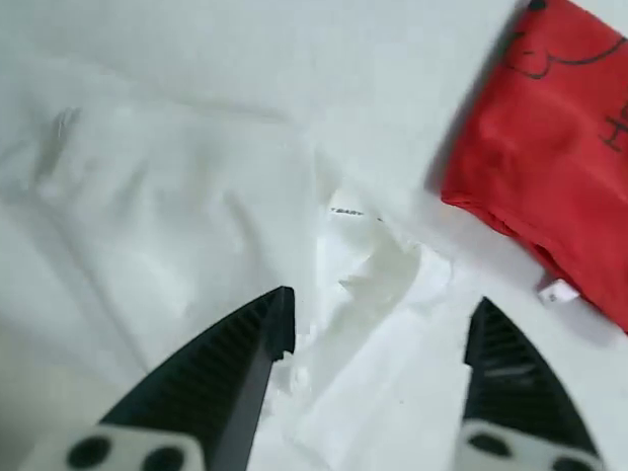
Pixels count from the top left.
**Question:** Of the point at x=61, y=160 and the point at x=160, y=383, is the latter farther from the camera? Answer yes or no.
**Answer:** No

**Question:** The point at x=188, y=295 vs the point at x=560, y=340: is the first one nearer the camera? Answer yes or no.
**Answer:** Yes

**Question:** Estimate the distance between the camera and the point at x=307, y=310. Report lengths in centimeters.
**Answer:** 23.6 cm

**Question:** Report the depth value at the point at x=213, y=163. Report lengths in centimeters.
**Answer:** 22.8 cm

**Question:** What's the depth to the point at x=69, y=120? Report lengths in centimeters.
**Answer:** 21.6 cm

